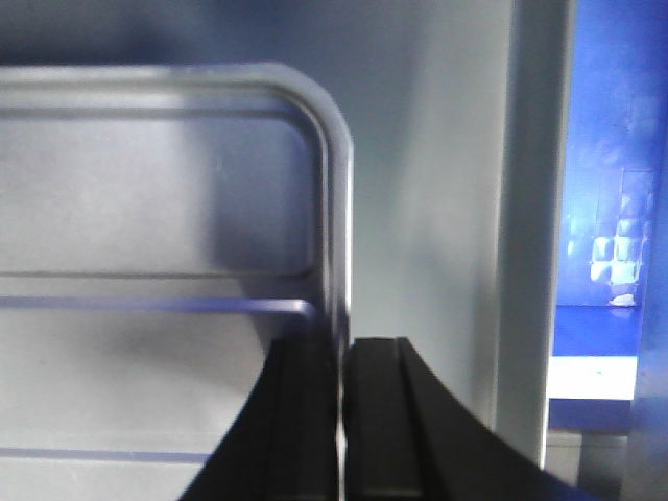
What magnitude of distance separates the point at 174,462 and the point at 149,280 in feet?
0.163

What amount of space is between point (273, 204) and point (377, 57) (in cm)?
7.7

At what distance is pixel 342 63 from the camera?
0.163 metres

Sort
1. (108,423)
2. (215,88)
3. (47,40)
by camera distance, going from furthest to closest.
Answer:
(47,40) → (108,423) → (215,88)

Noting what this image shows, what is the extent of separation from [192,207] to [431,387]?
0.062 metres

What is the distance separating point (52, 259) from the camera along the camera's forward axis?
0.117 meters

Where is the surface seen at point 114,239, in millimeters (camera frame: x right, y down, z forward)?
(-49, 1, 115)

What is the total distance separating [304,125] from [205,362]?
0.060 m

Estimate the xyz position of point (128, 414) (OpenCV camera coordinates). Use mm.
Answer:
(-50, 45, 126)

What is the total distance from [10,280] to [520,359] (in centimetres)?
15.9

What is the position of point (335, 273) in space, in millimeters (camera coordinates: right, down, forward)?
(1, 9, 109)

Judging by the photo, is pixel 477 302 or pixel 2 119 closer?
pixel 2 119

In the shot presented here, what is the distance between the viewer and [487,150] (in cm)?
17.1

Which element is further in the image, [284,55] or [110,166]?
[284,55]

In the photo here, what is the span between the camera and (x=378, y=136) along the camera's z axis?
0.554ft

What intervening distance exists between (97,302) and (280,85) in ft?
0.213

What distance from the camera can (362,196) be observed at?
0.173m

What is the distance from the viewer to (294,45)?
0.161 metres

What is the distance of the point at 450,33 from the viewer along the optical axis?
16.3cm

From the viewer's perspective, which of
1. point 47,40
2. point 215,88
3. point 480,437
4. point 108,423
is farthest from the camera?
point 47,40

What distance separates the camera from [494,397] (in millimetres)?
191

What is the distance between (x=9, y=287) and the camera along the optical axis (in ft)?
0.390

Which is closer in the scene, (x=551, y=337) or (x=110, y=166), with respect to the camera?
(x=110, y=166)
